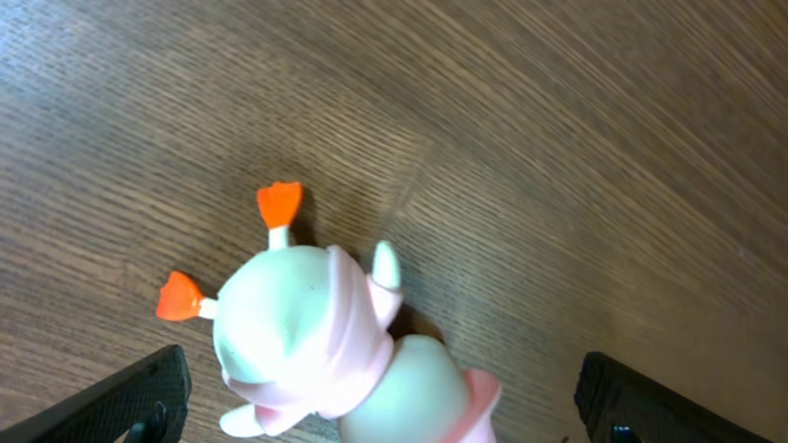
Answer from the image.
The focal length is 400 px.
Locate a pink-and-white toy and estimate the distance from the camera (inches). (Use "n/a" if it's out of view.)

column 309, row 339, 4.3 inches

